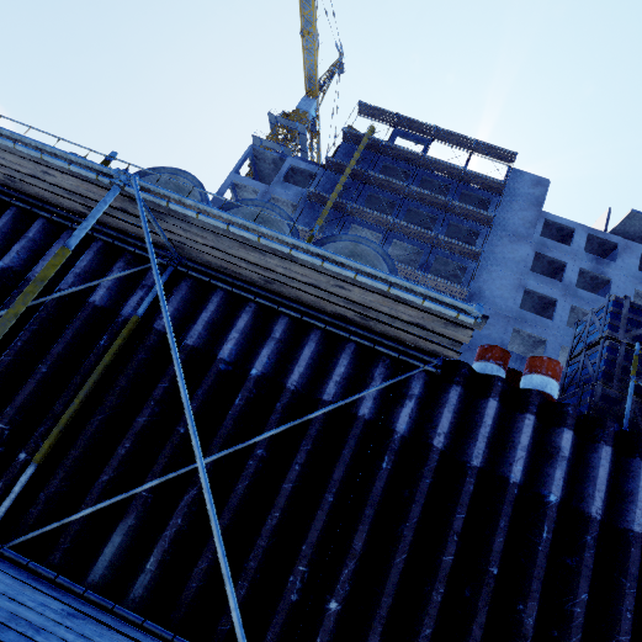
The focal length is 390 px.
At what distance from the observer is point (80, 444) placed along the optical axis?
4.87 metres

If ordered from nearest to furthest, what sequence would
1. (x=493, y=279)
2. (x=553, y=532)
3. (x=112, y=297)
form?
(x=553, y=532), (x=112, y=297), (x=493, y=279)

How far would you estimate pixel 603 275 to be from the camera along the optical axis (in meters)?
33.0

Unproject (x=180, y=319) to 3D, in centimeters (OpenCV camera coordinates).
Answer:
(-194, 0, 567)

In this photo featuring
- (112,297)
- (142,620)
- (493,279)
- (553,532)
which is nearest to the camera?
(142,620)

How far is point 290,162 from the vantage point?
3919 centimetres

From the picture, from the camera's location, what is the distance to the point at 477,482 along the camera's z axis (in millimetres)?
4539

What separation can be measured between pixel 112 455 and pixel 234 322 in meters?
2.19

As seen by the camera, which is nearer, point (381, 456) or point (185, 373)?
point (381, 456)

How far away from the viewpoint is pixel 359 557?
13.9 ft

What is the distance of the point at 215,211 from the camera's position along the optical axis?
13.9ft

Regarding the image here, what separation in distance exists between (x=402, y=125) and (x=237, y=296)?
132 feet

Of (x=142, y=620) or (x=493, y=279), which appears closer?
(x=142, y=620)

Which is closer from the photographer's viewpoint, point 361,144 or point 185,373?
point 185,373

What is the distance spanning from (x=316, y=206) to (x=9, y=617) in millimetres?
33617

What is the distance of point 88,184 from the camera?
5132mm

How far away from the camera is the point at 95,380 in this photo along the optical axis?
508 centimetres

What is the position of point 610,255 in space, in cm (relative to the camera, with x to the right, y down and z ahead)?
(2755, -619, 3605)

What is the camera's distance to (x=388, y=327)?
4820 millimetres

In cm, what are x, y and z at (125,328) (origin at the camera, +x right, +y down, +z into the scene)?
(-253, 11, 535)

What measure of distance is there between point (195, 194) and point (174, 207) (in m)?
3.60

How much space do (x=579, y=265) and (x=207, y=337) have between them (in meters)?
37.4

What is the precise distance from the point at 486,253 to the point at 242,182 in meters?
23.1
